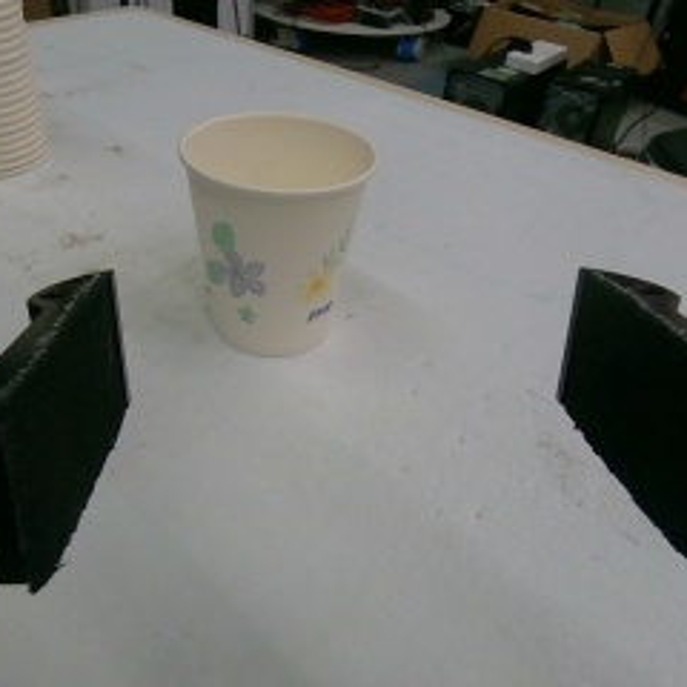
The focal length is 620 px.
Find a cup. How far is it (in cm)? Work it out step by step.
Pixel: (279, 167)
Endpoints: (277, 113), (277, 353)
Size in pixels = 353 - 113 = 240 px
Physical size: about 9.9 cm
Depth = focal length * physical size / size in pixels = 620 * 9.9 / 240 = 25.6 cm
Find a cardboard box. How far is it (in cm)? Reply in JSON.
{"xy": [605, 35], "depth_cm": 210.2}
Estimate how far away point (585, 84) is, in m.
1.580
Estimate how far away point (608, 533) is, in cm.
20.4
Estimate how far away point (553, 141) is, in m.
0.466
